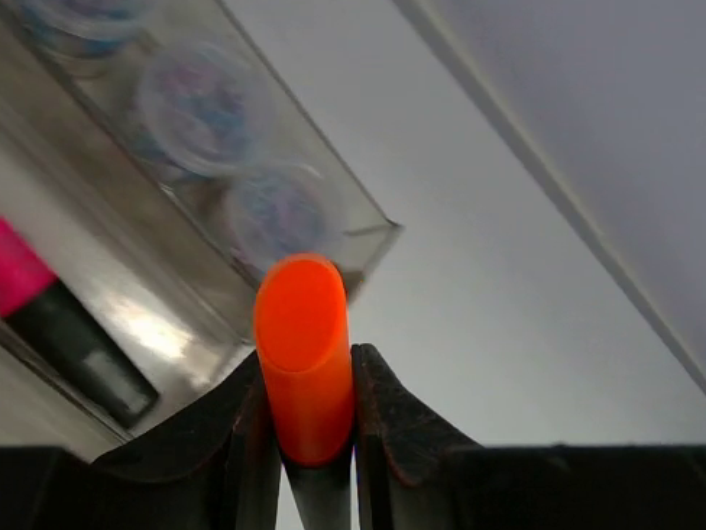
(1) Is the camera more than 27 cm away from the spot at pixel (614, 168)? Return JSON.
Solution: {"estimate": true}
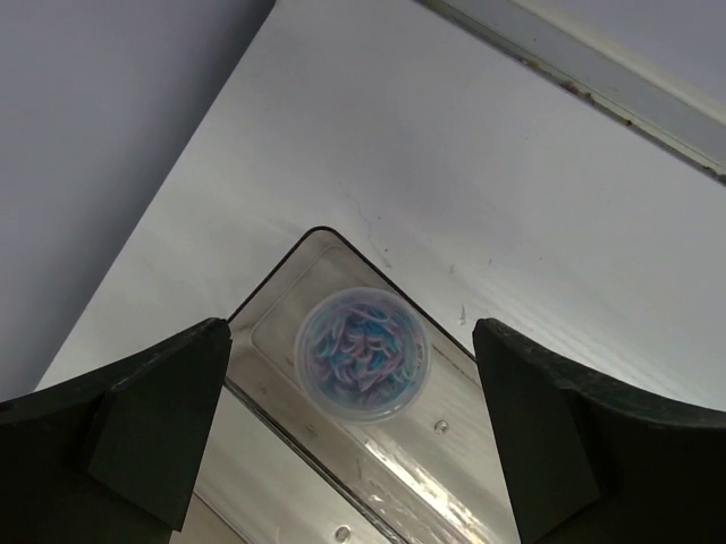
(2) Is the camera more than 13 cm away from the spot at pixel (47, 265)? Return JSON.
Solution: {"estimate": true}
